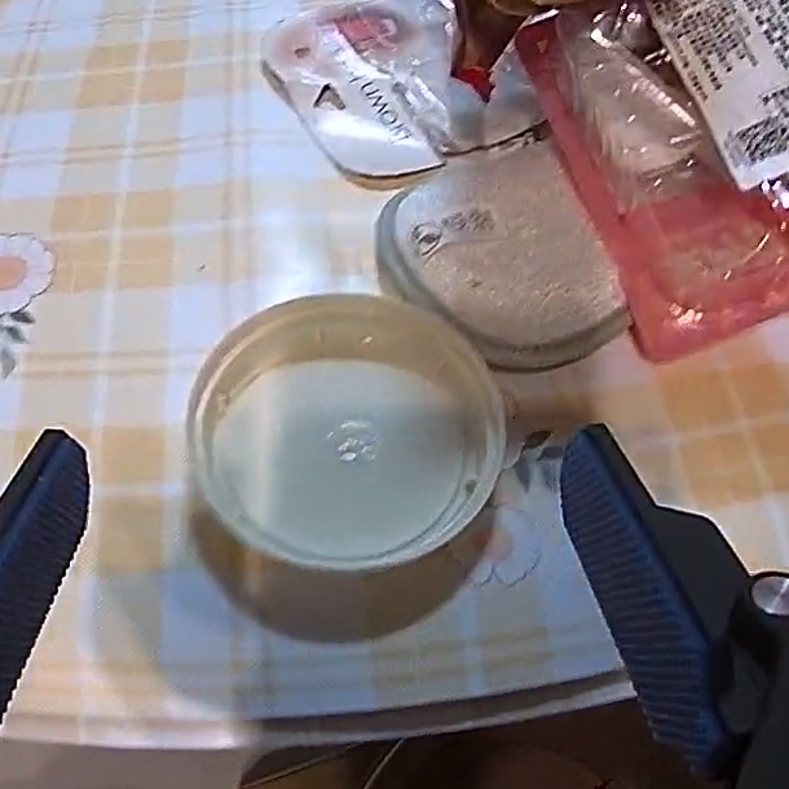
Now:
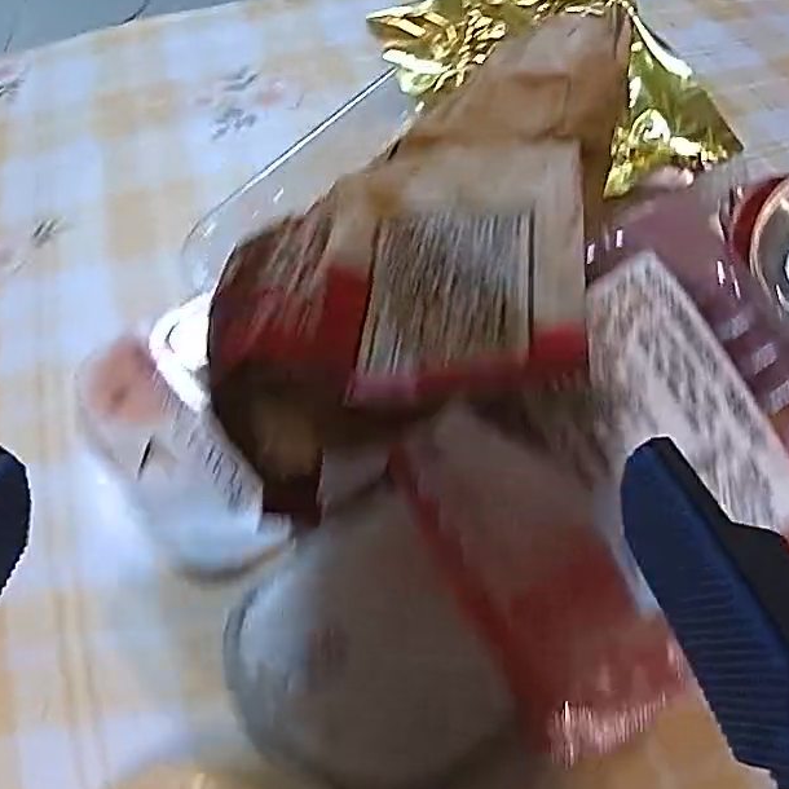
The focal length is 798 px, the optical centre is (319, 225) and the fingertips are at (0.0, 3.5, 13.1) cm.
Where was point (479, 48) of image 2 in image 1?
out of view
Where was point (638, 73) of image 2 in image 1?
out of view
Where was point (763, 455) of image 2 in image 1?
out of view
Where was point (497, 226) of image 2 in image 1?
out of view
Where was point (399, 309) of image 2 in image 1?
out of view
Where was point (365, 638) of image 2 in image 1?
[506, 223]
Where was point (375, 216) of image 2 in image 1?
out of view
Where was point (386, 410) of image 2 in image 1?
out of view
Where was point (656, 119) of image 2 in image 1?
out of view
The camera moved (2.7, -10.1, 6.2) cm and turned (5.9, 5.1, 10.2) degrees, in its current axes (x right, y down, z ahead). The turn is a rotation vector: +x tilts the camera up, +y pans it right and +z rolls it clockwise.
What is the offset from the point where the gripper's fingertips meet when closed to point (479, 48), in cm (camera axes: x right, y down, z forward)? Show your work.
Match in image 1: out of view, so can't triangulate
Depth ≈ 32.8 cm
Right of the camera ≈ 6.8 cm
Down from the camera ≈ -7.5 cm
From the fingertips = (right, down, depth) − fingertips = (6.8, -7.5, 32.8) − (0.0, 3.5, 13.1) = (6.8, -11.0, 19.7) cm
Is that point where the fingertips would close? no
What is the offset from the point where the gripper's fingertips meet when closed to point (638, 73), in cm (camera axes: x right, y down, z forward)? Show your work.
Match in image 1: out of view, so can't triangulate
Depth ≈ 29.8 cm
Right of the camera ≈ 12.8 cm
Down from the camera ≈ -6.1 cm
From the fingertips = (right, down, depth) − fingertips = (12.8, -6.1, 29.8) − (0.0, 3.5, 13.1) = (12.8, -9.6, 16.7) cm
Is that point where the fingertips would close? no
